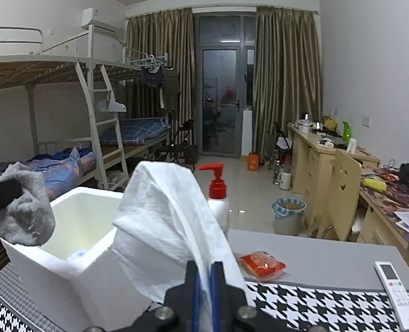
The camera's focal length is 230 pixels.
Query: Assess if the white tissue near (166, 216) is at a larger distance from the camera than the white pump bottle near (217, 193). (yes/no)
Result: no
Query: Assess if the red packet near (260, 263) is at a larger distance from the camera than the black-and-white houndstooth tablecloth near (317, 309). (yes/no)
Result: yes
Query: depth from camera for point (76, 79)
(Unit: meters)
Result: 2.469 meters
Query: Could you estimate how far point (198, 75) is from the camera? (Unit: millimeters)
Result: 3691 millimeters
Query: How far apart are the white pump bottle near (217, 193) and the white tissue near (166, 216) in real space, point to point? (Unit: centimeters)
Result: 22.5 centimeters
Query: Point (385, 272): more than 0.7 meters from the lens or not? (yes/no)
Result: no
